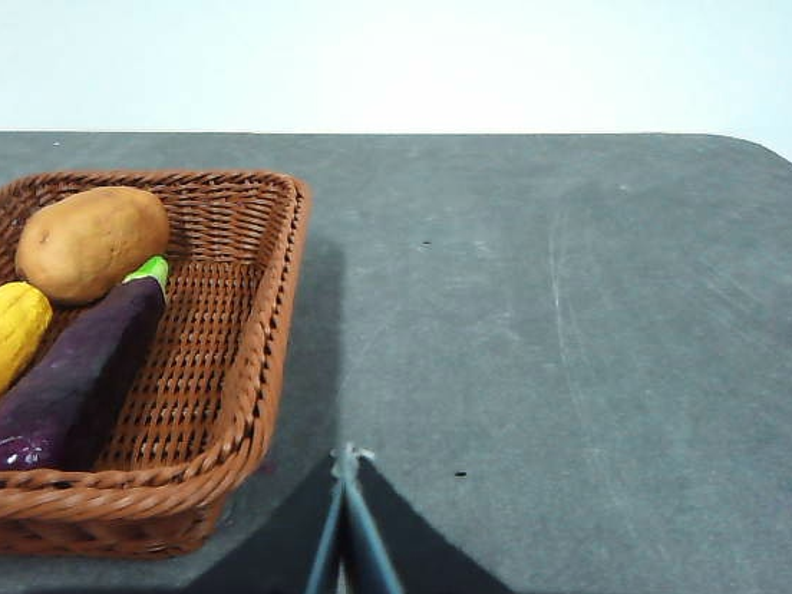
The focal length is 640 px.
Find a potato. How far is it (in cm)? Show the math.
Location: (79, 244)
Edges: (22, 277), (162, 207)
Span in the image = √((162 − 22)² + (277 − 207)²) = 157 px
Physical span ≈ 8.9 cm
Depth = focal length × physical span ÷ span in the image = 640 × 8.9 ÷ 157 = 36.3 cm
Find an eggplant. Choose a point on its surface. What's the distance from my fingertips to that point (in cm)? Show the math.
Where the fingertips would meet: at (350, 467), depth ≈ 13.4 cm
Eggplant: at (55, 419), depth ≈ 24.6 cm
Forward = object depth − fingertip depth = 24.6 − 13.4 = 11.2 cm
Right of the fingertips ≈ -11.2 cm
Down from the fingertips ≈ 0.3 cm
Straight-line distance = √(forward² + right² + down²) = √(11.2² + (-11.2)² + 0.3²) = 15.8 cm
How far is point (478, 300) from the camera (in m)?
0.421
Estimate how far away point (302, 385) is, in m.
0.347
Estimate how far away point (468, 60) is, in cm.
67.8
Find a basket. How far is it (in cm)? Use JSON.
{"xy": [198, 415], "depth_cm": 31.4}
